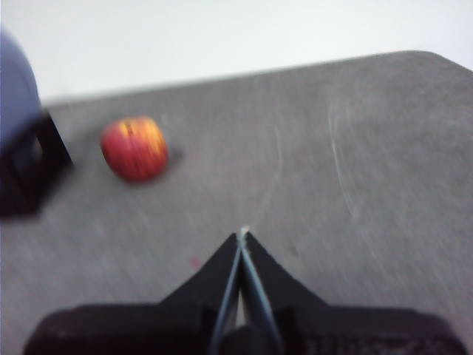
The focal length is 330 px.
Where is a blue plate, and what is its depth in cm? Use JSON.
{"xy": [16, 89], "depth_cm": 39.2}
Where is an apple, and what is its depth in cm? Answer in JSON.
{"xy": [134, 146], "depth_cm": 38.8}
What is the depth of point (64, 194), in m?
0.429
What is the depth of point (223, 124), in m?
0.543
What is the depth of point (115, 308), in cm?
5.7
